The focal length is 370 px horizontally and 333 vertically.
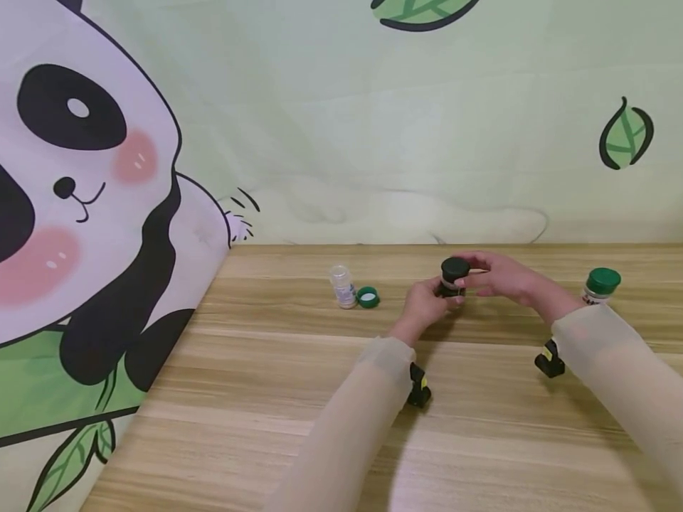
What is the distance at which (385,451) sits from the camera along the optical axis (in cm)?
47.1

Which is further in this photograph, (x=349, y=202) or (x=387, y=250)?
(x=387, y=250)

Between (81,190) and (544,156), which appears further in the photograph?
(544,156)

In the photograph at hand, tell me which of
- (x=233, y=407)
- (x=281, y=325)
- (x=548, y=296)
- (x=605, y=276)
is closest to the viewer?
(x=548, y=296)

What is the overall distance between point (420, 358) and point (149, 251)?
0.462 meters

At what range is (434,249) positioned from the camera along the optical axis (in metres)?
0.741

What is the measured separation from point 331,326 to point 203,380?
0.743 feet

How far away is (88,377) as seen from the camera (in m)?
0.486

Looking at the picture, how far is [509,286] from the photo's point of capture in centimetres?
48.6

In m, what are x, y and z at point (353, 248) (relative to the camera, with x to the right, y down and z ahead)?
(0.025, -0.018, 0.784)

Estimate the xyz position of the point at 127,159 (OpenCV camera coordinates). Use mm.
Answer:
(-312, -157, 540)

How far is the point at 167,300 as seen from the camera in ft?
2.068

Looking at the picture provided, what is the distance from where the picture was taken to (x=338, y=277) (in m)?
0.597

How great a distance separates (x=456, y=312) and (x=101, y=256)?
1.762 feet

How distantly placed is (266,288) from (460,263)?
1.235ft

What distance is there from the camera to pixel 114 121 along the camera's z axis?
20.40 inches

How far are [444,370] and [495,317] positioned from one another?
137mm

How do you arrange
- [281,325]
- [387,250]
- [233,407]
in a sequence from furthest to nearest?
[387,250], [281,325], [233,407]

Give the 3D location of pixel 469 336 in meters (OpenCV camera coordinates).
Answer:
(0.202, 0.141, 0.578)

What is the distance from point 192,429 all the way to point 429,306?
0.396m

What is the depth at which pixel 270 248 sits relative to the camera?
32.37 inches

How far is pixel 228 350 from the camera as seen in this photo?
624mm
